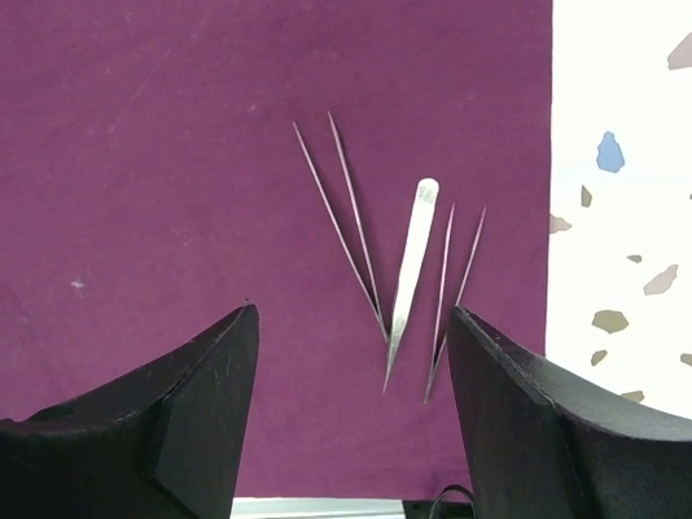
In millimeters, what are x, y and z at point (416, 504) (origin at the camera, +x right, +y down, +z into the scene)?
(50, 174, 361)

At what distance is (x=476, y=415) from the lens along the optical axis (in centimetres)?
11.4

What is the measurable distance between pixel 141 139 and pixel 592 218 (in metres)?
0.229

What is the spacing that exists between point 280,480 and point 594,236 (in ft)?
0.880

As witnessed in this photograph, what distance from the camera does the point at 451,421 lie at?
12.88 inches

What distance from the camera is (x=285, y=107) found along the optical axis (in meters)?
0.238

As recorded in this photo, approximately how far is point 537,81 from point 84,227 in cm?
24.2

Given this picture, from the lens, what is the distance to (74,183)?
0.266m

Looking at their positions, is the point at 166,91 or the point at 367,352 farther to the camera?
the point at 367,352

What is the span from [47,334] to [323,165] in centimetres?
21.0

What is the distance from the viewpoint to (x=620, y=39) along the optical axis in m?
0.214

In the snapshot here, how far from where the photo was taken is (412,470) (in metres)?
0.353

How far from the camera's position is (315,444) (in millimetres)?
347

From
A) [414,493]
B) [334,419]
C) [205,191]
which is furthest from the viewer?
[414,493]

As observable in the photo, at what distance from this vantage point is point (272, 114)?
241 millimetres

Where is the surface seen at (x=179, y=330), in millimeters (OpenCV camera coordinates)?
(-100, 43, 309)

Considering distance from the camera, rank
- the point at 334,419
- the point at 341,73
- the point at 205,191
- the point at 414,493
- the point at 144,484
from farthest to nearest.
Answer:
the point at 414,493 → the point at 334,419 → the point at 205,191 → the point at 341,73 → the point at 144,484

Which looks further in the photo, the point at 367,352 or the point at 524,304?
the point at 367,352

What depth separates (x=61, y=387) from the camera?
1.120 ft

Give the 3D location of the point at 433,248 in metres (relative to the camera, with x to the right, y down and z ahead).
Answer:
(0.046, -0.006, 0.268)

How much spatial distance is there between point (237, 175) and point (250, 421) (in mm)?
172

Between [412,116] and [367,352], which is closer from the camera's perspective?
[412,116]

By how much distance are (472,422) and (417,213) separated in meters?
0.153
